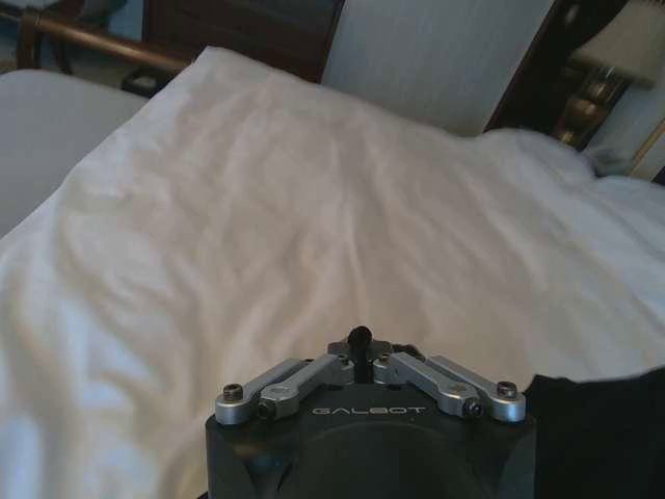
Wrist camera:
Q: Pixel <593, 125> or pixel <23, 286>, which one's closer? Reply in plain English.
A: Between pixel <23, 286> and pixel <593, 125>, the one that comes first in depth is pixel <23, 286>.
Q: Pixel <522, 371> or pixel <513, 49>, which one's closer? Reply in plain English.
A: Between pixel <513, 49> and pixel <522, 371>, the one that comes first in depth is pixel <522, 371>.
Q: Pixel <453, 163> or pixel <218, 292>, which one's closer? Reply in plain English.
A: Between pixel <218, 292> and pixel <453, 163>, the one that comes first in depth is pixel <218, 292>.
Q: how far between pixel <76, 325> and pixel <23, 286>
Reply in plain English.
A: Straight-line distance, pixel <76, 325> to pixel <23, 286>: 71 mm.
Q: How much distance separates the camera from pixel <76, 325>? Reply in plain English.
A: From the viewpoint of this photo, pixel <76, 325> is 358 mm away.
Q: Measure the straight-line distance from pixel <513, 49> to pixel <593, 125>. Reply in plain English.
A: The direct distance between pixel <513, 49> and pixel <593, 125> works out to 1307 mm.
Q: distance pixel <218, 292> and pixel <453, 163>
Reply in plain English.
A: Taking depth into account, pixel <218, 292> and pixel <453, 163> are 904 mm apart.
